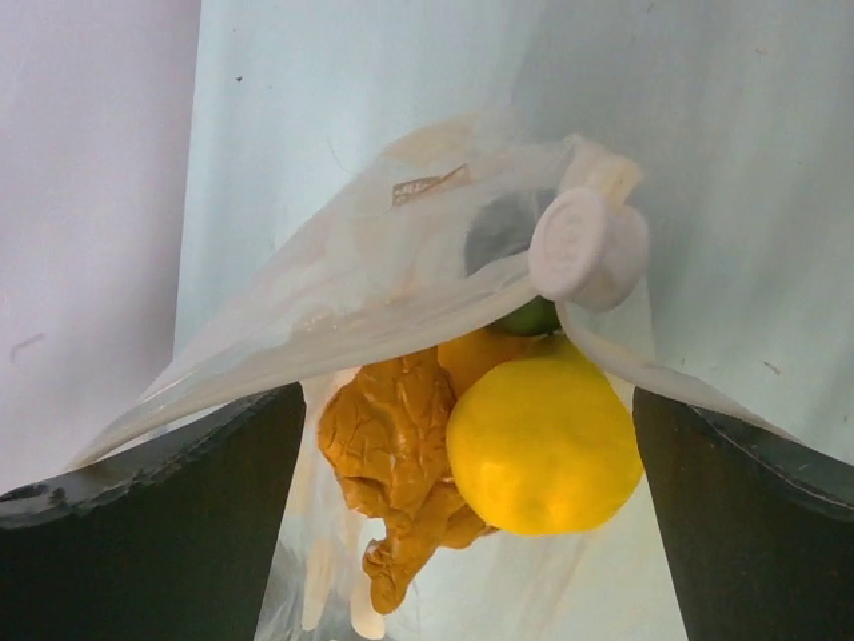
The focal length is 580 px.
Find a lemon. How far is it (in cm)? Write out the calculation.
Pixel: (545, 454)
Edge pixels: (511, 361), (573, 533)
Size in pixels = sqrt((573 - 511)^2 + (533 - 361)^2) = 183 px
True size ≈ 6.6 cm
Distance from the camera = focal length * true size / size in pixels = 580 * 6.6 / 183 = 20.9 cm
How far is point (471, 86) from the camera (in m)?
0.326
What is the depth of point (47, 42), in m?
0.497
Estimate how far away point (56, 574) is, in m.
0.061
